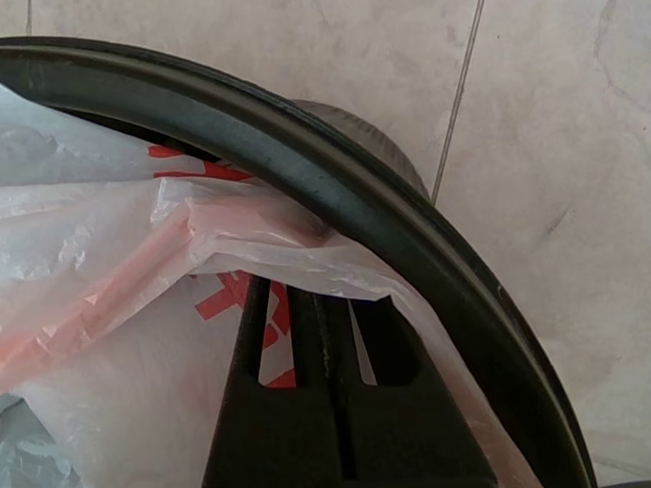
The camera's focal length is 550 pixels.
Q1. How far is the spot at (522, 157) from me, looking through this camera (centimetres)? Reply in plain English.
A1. From the viewpoint of this photo, the spot at (522, 157) is 34.9cm away.

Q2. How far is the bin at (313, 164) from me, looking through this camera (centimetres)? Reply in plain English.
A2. From the viewpoint of this photo, the bin at (313, 164) is 11.0cm away.

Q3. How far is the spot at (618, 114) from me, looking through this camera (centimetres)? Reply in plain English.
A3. From the viewpoint of this photo, the spot at (618, 114) is 33.4cm away.

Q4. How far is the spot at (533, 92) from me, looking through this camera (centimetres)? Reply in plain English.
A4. From the viewpoint of this photo, the spot at (533, 92) is 33.8cm away.

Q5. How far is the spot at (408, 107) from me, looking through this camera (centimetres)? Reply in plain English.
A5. From the viewpoint of this photo, the spot at (408, 107) is 35.2cm away.

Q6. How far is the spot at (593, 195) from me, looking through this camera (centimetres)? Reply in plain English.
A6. From the viewpoint of this photo, the spot at (593, 195) is 34.9cm away.

